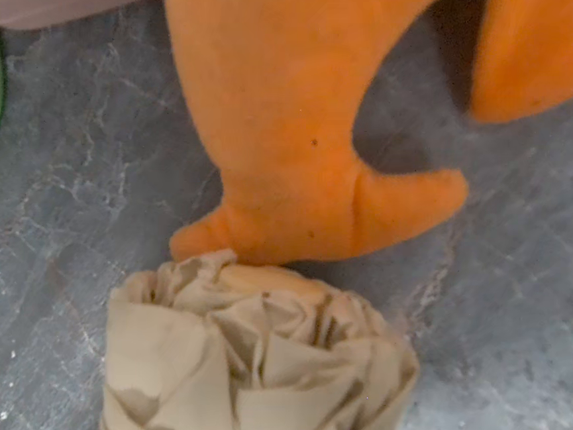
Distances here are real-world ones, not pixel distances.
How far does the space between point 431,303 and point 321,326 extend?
0.045 metres

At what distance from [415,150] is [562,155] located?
0.031 metres

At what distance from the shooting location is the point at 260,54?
0.083m

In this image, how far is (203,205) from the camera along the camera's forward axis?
11.9 centimetres

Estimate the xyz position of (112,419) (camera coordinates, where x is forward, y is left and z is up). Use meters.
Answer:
(0.081, 0.035, -0.038)

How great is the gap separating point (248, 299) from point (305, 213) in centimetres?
2.4

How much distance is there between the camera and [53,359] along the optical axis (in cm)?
12.8

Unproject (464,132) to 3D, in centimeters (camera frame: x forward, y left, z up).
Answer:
(11.3, -4.0, 1.7)

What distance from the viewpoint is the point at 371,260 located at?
0.118 metres

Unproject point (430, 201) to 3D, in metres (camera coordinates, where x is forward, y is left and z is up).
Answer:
(0.101, -0.030, 0.002)

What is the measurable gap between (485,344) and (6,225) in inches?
5.40

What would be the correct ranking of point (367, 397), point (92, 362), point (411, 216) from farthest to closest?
point (92, 362)
point (411, 216)
point (367, 397)

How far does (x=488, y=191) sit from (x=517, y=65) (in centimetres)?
2.8

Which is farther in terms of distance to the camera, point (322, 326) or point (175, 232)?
point (175, 232)

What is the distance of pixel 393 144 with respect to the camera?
11.5 cm

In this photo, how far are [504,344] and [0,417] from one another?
15.4cm

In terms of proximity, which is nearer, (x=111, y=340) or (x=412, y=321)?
(x=111, y=340)

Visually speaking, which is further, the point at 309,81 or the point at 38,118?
the point at 38,118

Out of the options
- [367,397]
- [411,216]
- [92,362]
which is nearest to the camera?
[367,397]

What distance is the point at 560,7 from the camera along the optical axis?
0.091 m

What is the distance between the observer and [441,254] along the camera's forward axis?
0.117m

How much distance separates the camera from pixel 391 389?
8.3 centimetres

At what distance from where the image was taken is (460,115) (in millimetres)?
113
